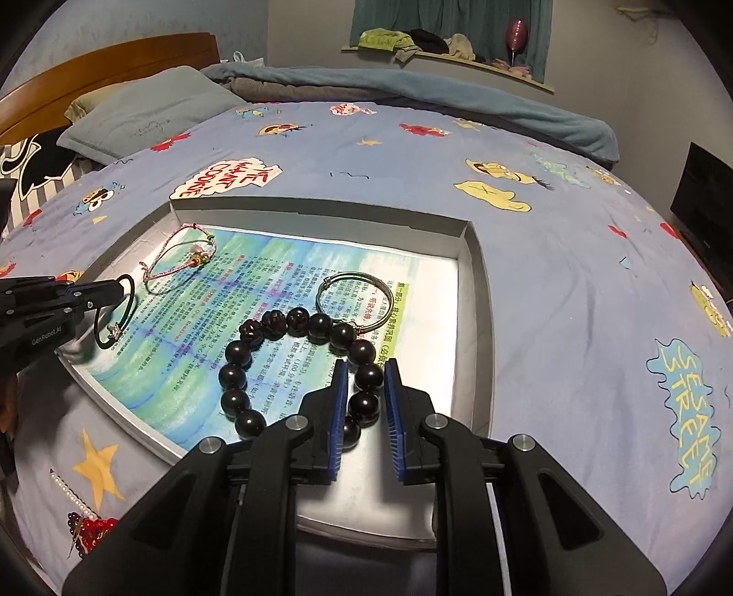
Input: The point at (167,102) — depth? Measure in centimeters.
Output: About 60.8 cm.
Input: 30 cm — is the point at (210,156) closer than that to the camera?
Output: No.
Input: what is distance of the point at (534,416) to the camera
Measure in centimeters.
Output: About 12.0 cm.
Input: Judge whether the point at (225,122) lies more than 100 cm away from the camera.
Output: No.
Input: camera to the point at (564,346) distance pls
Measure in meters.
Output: About 0.152 m.
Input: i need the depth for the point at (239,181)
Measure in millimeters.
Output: About 330 mm.
